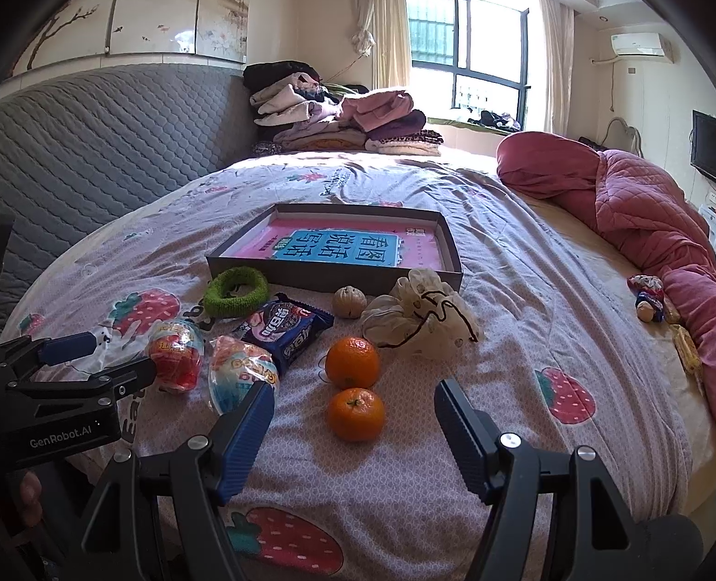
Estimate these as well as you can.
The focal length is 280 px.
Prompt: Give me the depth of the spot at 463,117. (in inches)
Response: Depth: 100 in.

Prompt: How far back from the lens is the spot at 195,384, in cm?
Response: Approximately 19 cm.

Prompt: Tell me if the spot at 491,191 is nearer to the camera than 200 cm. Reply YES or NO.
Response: YES

